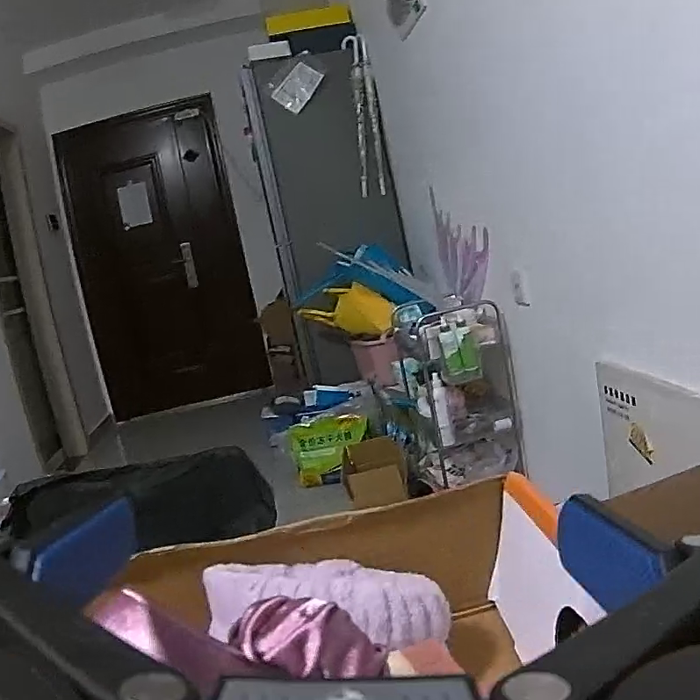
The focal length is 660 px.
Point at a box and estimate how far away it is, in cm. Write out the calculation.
Pixel: (372, 465)
Edge pixels: (343, 479), (406, 466)
Size in pixels = √((406 − 343)² + (479 − 466)²) = 64 px
Actual size ≈ 19.7 cm
Distance = focal length × actual size / size in pixels = 660 × 19.7 / 64 = 203.2 cm
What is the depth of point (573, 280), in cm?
135.5
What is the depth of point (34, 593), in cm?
7.3
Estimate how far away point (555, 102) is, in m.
1.219
